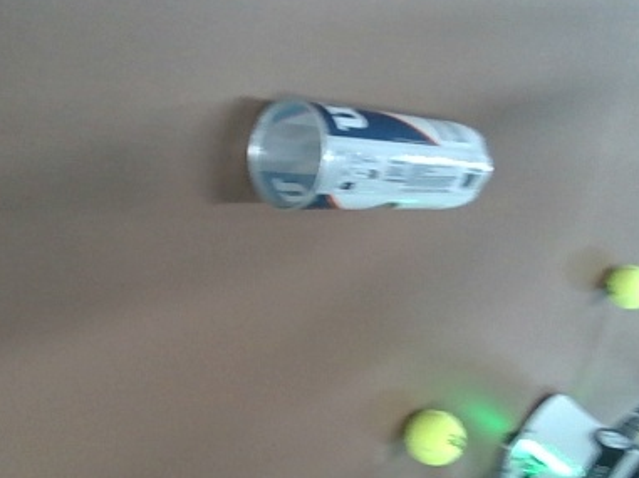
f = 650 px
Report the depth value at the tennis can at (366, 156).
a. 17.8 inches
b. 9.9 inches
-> a
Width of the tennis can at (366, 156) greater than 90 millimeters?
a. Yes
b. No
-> b
